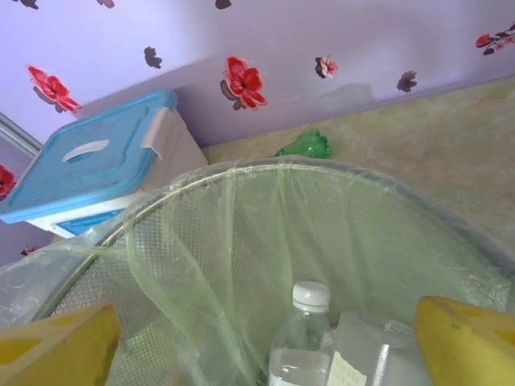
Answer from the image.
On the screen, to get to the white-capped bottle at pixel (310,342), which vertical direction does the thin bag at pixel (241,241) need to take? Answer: down
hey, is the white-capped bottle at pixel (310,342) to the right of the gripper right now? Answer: Yes.
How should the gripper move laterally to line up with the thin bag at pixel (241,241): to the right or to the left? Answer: left
